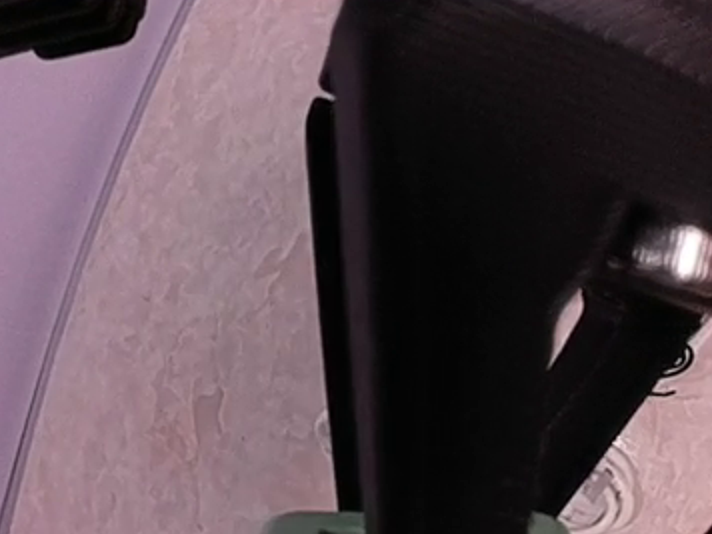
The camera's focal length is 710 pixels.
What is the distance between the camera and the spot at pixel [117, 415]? 526 millimetres
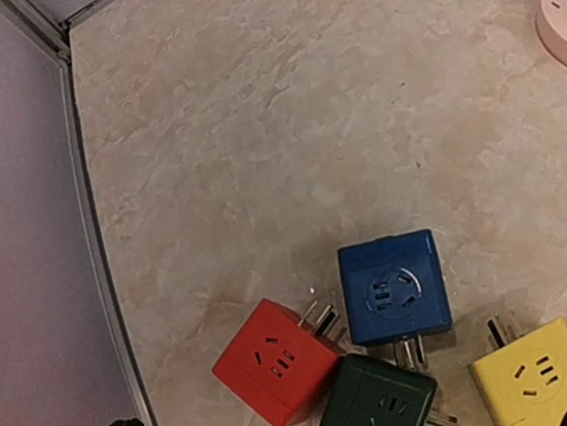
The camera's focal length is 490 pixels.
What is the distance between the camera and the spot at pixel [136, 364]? 380 millimetres
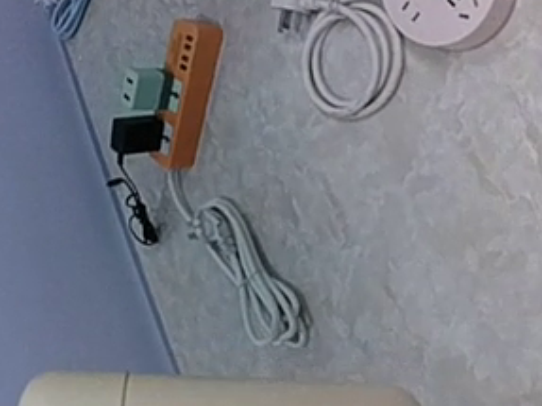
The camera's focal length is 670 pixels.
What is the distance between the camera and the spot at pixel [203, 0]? 690 millimetres
